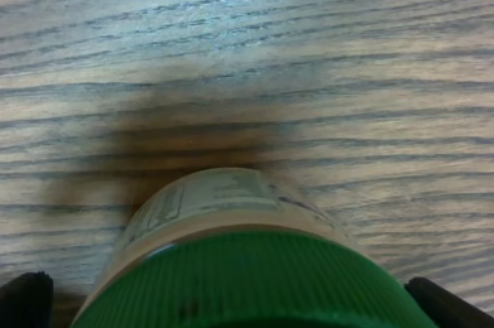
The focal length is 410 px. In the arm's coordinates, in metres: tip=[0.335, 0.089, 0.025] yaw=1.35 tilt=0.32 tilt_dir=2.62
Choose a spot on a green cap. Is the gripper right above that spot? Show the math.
Green cap: at (250, 302)
Going straight down, the gripper lands at: (218, 245)
Offset right in the image ≈ -0.002 m
Offset up in the image ≈ 0.024 m (measured in the arm's xy plane; from this camera angle, the point appears below the landing spot)
Image right, in the arm's axes = (cos(yaw), sin(yaw)) = (cos(1.35), sin(1.35)) = (0.219, 0.976)
Image up, in the arm's axes = (-sin(yaw), cos(yaw)) = (-0.976, 0.219)
Move = offset right * image right + offset up * image up = -0.002 * (0.219, 0.976) + 0.024 * (-0.976, 0.219) = (-0.024, 0.003) m
Goal = tip + move = (0.335, 0.089) + (-0.024, 0.003) = (0.311, 0.092) m
Length of the move = sqrt((-0.024)^2 + 0.003^2) = 0.024 m
Lined up (within 0.02 m)? 0.024 >= 0.02, so no
